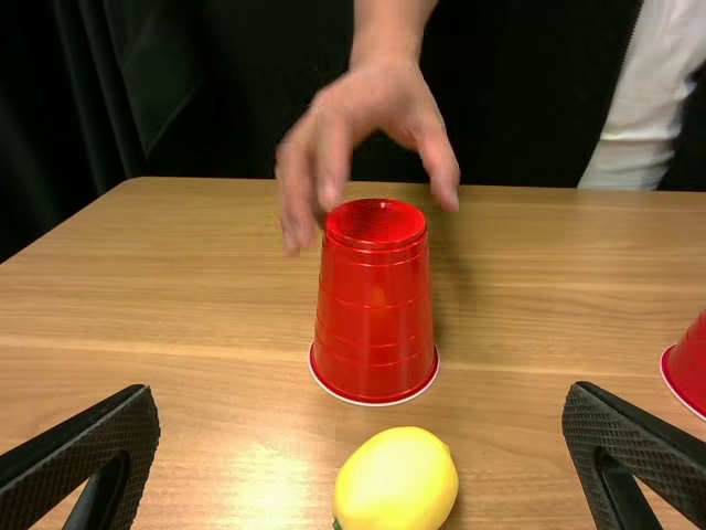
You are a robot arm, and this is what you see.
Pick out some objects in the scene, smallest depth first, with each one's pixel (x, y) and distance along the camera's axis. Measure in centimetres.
- yellow lemon: [400, 478]; 19.5 cm
- red plastic cup: [373, 343]; 26.4 cm

